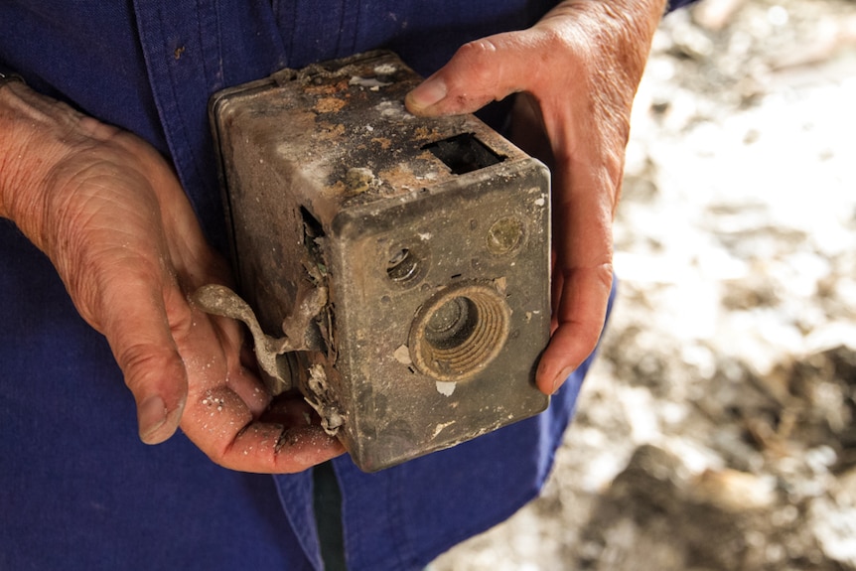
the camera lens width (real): 4 cm
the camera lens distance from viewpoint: 57 cm
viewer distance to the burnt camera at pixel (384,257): 52 cm
